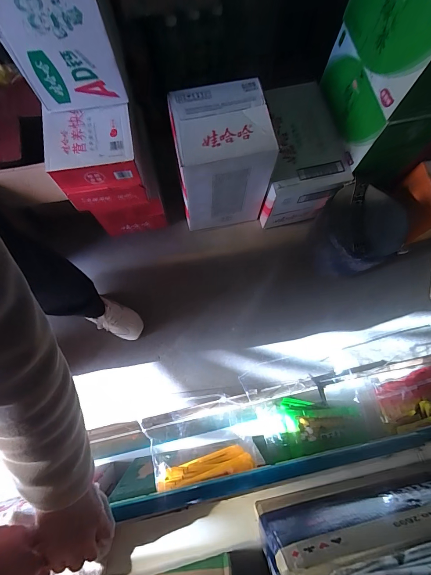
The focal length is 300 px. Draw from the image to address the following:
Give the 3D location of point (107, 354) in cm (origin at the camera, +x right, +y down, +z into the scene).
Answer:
(-37.4, 23.3, 105.0)

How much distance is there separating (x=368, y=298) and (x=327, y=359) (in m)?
0.292

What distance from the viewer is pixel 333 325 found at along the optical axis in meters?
1.106

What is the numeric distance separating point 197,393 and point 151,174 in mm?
894

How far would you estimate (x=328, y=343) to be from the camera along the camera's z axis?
109.0 cm

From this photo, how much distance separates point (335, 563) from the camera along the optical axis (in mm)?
293

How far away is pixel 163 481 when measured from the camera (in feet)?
1.794

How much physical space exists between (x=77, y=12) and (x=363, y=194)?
87.4cm

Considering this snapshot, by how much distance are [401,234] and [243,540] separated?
85.4cm

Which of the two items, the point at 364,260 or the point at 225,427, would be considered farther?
the point at 364,260

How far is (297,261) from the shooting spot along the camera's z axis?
3.519ft

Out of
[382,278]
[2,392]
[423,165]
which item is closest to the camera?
[2,392]

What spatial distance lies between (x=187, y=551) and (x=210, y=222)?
0.902 metres

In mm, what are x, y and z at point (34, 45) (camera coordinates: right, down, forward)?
(-389, -518, 651)

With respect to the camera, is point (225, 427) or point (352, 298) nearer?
point (225, 427)

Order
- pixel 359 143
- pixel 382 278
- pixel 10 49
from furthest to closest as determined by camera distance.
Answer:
pixel 382 278 > pixel 359 143 > pixel 10 49

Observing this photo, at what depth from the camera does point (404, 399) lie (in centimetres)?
82.8

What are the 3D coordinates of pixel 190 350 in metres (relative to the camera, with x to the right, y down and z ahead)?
(-0.087, 0.222, 1.065)

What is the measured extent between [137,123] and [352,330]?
110.2cm

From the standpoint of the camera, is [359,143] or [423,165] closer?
[359,143]

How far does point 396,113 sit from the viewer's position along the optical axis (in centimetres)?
74.6

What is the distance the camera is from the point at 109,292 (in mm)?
1109

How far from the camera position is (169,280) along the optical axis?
1108mm
